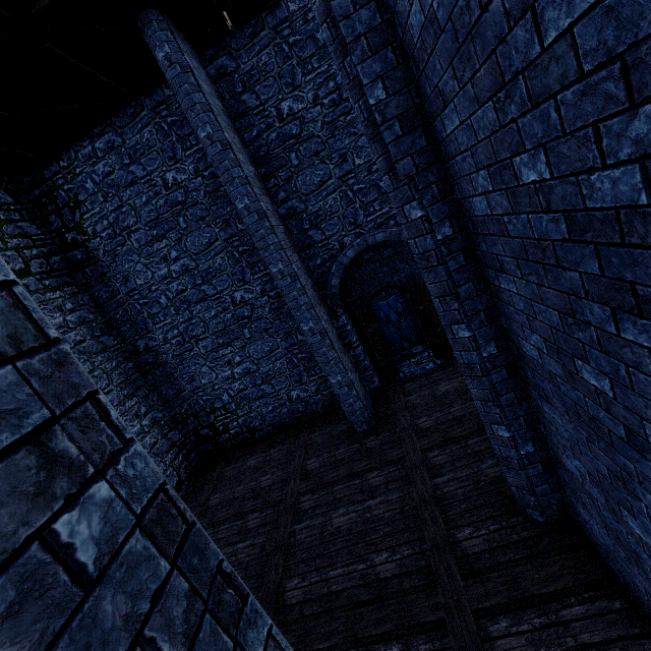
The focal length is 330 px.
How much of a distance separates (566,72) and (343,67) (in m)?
2.50

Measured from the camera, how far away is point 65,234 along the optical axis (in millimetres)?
9164

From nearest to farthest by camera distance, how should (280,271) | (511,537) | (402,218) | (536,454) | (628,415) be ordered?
(628,415), (402,218), (536,454), (511,537), (280,271)

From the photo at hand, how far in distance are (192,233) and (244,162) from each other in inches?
108

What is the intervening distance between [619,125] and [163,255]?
9.86 m

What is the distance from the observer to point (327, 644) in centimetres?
444

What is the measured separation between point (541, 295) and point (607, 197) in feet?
3.73

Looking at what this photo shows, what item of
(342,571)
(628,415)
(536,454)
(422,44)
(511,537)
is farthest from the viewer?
(342,571)

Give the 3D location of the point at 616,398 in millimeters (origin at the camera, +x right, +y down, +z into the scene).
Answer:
(1896, 473, 2117)

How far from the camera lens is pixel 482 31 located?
181 cm

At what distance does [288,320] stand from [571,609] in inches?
305

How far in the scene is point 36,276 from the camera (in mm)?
8336

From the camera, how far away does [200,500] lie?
9.02m

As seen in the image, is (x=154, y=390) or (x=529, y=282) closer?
(x=529, y=282)

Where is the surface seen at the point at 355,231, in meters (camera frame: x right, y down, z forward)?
(0.79, -2.49, 8.62)

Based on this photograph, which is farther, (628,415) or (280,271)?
(280,271)

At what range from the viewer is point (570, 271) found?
2002mm

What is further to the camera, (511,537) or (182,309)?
(182,309)

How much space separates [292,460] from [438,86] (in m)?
8.52

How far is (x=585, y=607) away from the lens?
143 inches

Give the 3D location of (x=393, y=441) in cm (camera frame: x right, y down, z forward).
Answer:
(158, 272, 760)

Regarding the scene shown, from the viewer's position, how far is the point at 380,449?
7.57 m

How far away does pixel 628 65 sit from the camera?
1.14 m
